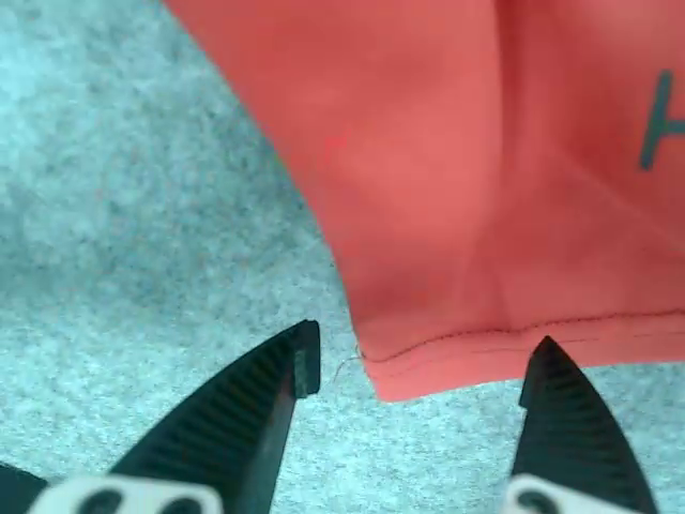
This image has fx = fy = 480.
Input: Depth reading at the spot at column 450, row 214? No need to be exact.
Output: 117 mm
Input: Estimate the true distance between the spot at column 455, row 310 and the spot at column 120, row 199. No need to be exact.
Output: 93 mm
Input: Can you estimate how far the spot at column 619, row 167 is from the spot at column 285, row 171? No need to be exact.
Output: 75 mm
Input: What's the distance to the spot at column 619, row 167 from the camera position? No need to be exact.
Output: 107 mm
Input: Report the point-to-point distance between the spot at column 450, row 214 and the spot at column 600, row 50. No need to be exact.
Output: 45 mm
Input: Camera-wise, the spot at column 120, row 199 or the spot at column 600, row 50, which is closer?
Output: The spot at column 600, row 50
